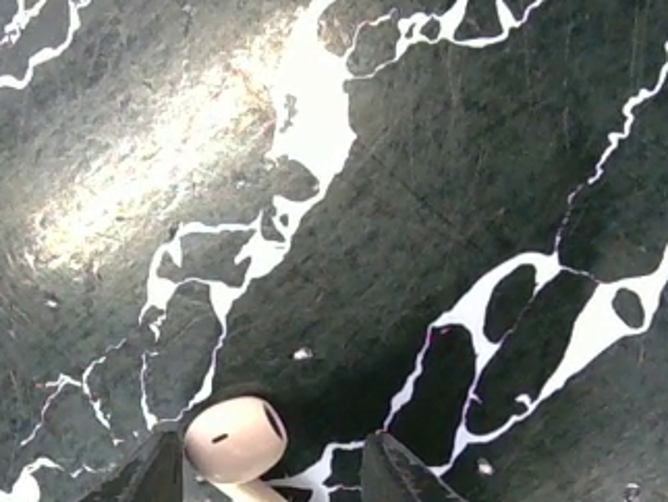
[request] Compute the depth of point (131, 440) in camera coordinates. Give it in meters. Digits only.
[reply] 0.157
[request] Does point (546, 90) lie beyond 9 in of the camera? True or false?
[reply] False
